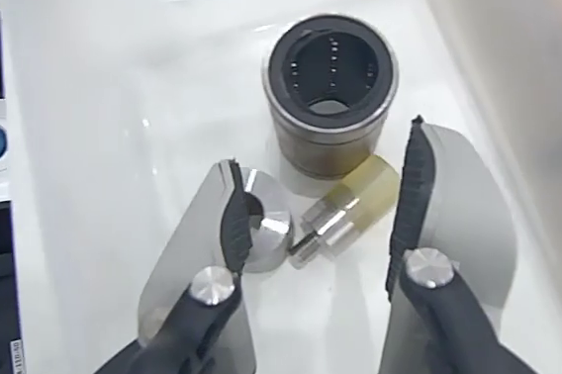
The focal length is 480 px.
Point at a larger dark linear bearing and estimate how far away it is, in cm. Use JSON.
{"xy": [330, 75], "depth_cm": 20.8}
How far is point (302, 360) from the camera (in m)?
0.215
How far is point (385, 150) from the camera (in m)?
0.241
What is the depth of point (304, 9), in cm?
25.6
